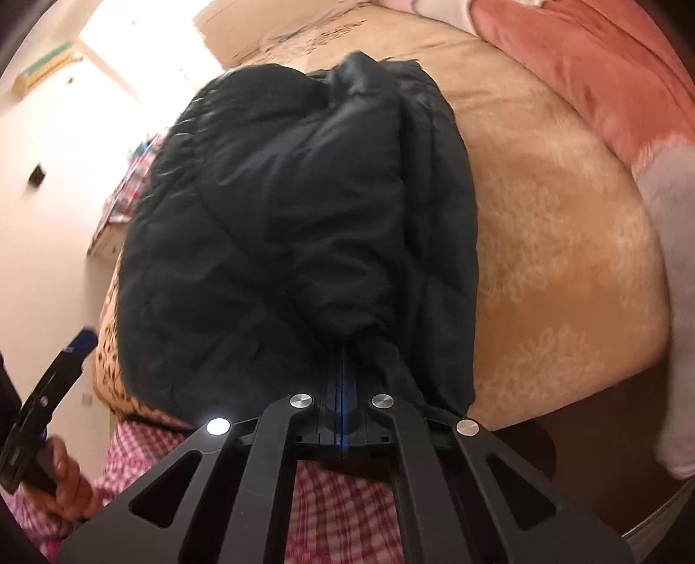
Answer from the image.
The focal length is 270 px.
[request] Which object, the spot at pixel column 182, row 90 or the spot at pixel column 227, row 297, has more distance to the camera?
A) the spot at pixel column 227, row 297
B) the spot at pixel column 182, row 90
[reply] B
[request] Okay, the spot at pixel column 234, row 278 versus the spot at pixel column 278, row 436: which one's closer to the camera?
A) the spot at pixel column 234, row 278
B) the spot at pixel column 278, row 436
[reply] B
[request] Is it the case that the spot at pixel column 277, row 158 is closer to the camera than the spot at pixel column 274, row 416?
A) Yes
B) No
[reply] B
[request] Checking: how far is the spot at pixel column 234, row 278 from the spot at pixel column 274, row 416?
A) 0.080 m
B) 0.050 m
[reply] A
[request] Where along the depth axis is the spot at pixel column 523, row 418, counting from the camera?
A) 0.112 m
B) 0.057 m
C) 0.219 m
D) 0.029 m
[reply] A
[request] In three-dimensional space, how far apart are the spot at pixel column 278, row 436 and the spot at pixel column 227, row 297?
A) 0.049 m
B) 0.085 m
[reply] B
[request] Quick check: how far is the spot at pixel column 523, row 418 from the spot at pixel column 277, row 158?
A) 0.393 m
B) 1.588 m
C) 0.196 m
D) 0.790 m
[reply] C
